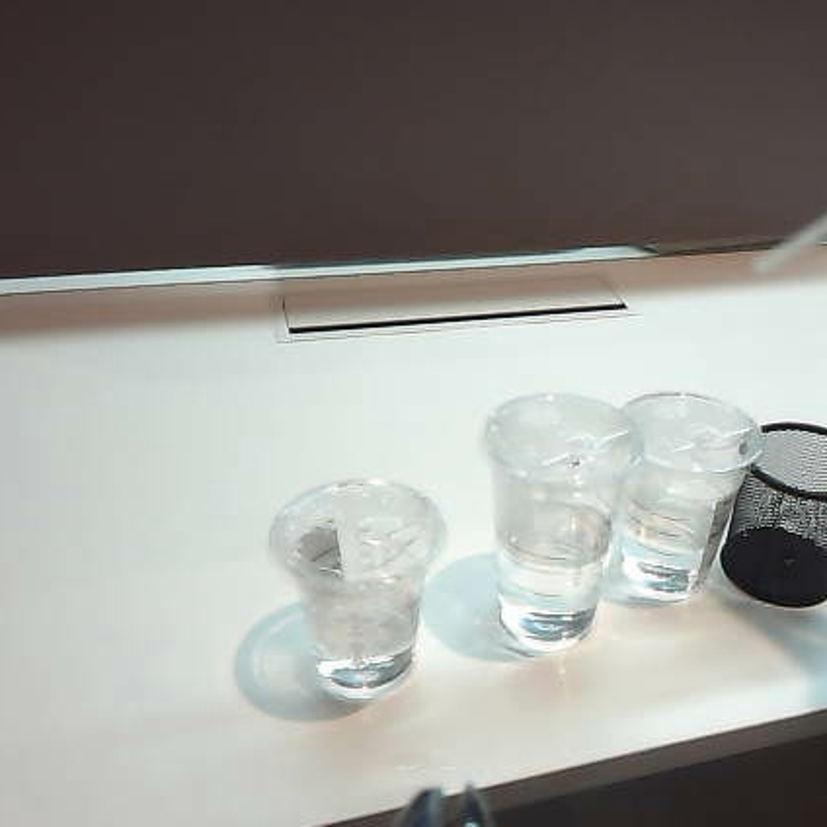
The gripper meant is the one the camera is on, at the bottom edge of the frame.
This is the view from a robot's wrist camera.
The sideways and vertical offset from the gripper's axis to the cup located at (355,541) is 0.10 m left and 0.20 m down.
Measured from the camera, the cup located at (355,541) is 0.51 m away.
